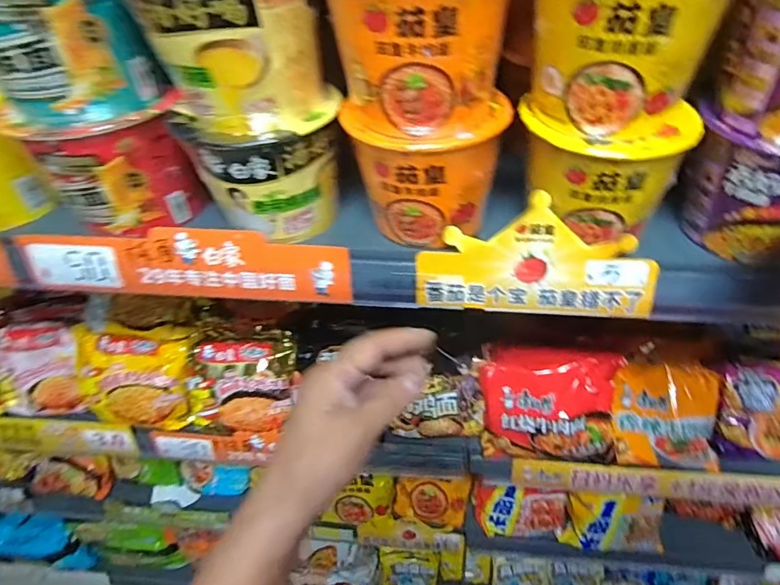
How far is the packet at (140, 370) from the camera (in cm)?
65.5
